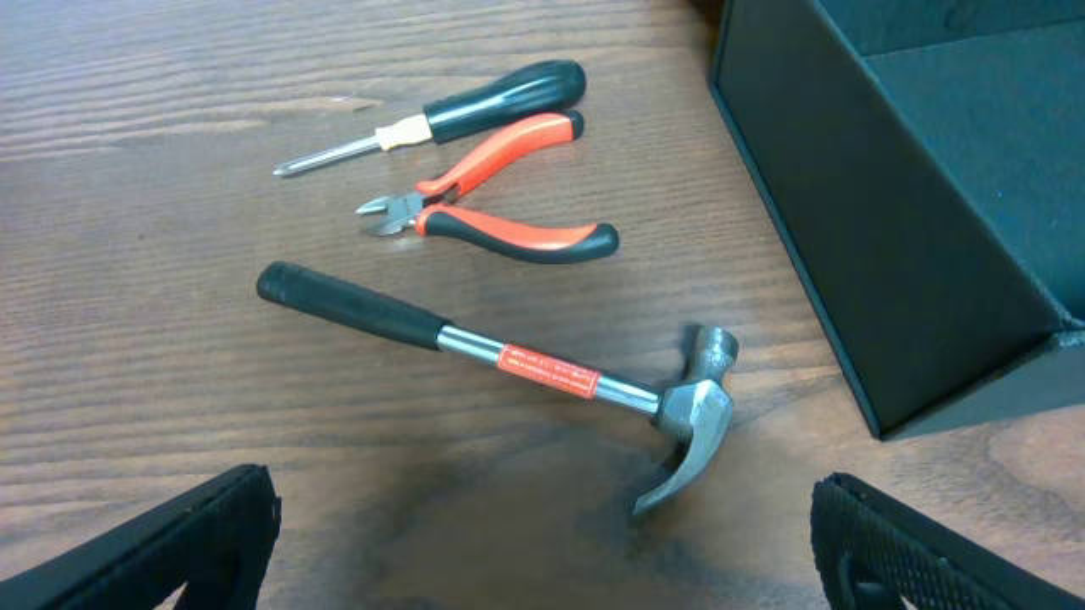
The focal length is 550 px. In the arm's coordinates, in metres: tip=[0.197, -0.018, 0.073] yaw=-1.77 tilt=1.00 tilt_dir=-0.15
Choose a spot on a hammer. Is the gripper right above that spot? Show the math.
Hammer: at (687, 407)
Where the gripper would land: (564, 557)
Error right in the picture ~ 0.041 m
Error up in the picture ~ 0.042 m
Picture right, in the arm's axes = (cos(yaw), sin(yaw)) = (cos(-1.77), sin(-1.77)) = (-0.198, -0.980)
Picture up, in the arm's axes = (-sin(yaw), cos(yaw)) = (0.980, -0.198)
Move = error right * picture right + error up * picture up = 0.041 * (-0.198, -0.980) + 0.042 * (0.980, -0.198) = (0.033, -0.048) m
Target = tip + move = (0.197, -0.018) + (0.033, -0.048) = (0.230, -0.066) m
Length of the move = sqrt(0.033**2 + (-0.048)**2) = 0.058 m
Lined up (within 0.02 m)? 0.058 >= 0.02, so no
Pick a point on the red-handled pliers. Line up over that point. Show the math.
Red-handled pliers: at (419, 210)
Where the gripper would land: (564, 557)
Error right in the picture ~ -0.058 m
Error up in the picture ~ 0.131 m
Picture right, in the arm's axes = (cos(yaw), sin(yaw)) = (cos(-1.77), sin(-1.77)) = (-0.198, -0.980)
Picture up, in the arm's axes = (-sin(yaw), cos(yaw)) = (0.980, -0.198)
Move = error right * picture right + error up * picture up = -0.058 * (-0.198, -0.980) + 0.131 * (0.980, -0.198) = (0.140, 0.031) m
Target = tip + move = (0.197, -0.018) + (0.140, 0.031) = (0.337, 0.013) m
Length of the move = sqrt(0.140**2 + 0.031**2) = 0.143 m
Lined up already (within 0.02 m)? 0.143 >= 0.02, so no
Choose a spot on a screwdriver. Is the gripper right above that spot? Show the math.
Screwdriver: at (545, 85)
Where the gripper would land: (564, 557)
Error right in the picture ~ -0.005 m
Error up in the picture ~ 0.196 m
Picture right, in the arm's axes = (cos(yaw), sin(yaw)) = (cos(-1.77), sin(-1.77)) = (-0.198, -0.980)
Picture up, in the arm's axes = (-sin(yaw), cos(yaw)) = (0.980, -0.198)
Move = error right * picture right + error up * picture up = -0.005 * (-0.198, -0.980) + 0.196 * (0.980, -0.198) = (0.193, -0.034) m
Target = tip + move = (0.197, -0.018) + (0.193, -0.034) = (0.390, -0.052) m
Length of the move = sqrt(0.193**2 + (-0.034)**2) = 0.196 m
Lined up (within 0.02 m)? 0.196 >= 0.02, so no
